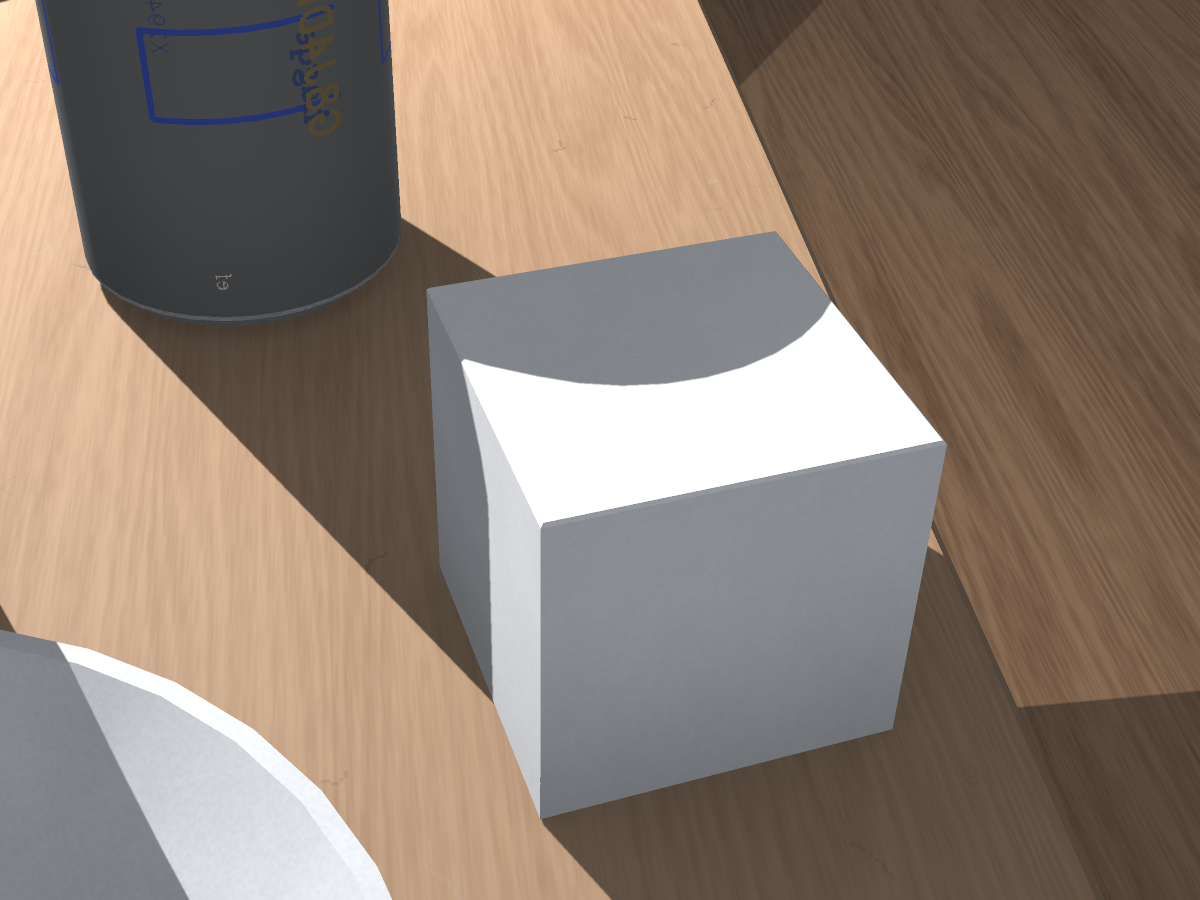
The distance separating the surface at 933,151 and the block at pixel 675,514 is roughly 224.9 centimeters.
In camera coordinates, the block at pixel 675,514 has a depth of 21.5 centimeters.
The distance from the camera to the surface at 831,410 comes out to 22.9 centimeters.
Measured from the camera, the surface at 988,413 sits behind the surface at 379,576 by 161.6 centimeters.
